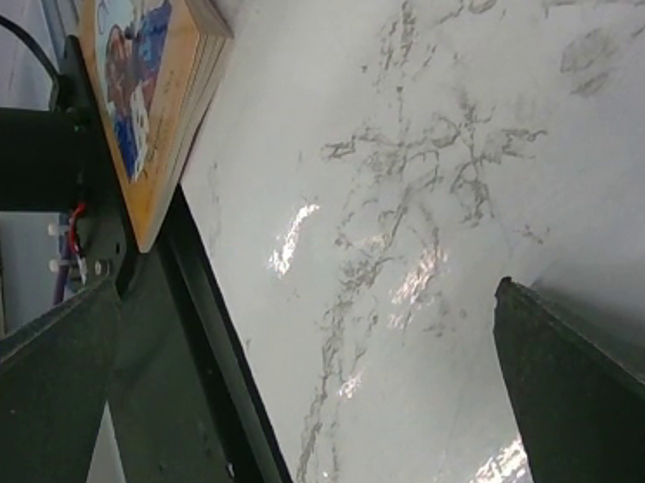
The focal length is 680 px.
From the hand's current position, the orange-brown book located at (153, 35) is to the left.
Along the tool axis, the orange-brown book located at (153, 35) sits beyond the tool tip by 19.1 cm.
